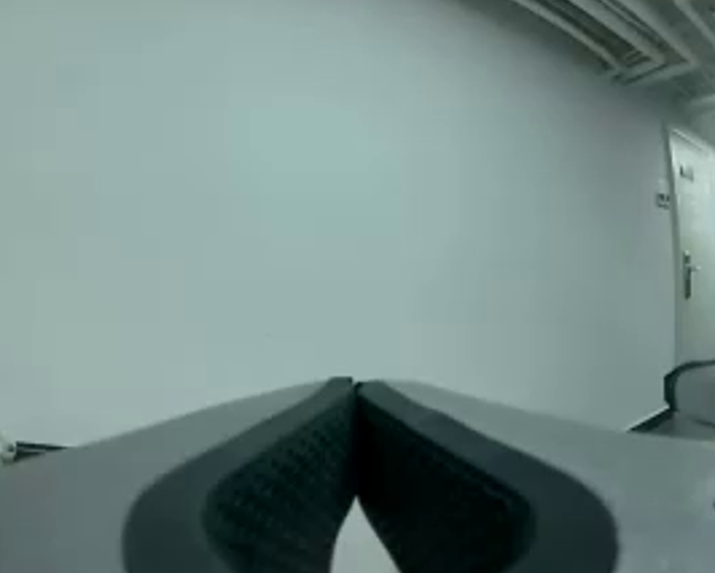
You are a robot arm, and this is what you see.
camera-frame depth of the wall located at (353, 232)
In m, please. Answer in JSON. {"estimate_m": 1.35}
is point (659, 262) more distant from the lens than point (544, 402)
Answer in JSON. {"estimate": true}
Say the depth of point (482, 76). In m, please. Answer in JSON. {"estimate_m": 1.68}
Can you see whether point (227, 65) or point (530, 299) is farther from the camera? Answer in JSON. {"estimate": "point (530, 299)"}
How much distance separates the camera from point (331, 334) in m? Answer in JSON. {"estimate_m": 1.32}
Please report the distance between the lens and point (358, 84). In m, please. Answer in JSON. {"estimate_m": 1.36}
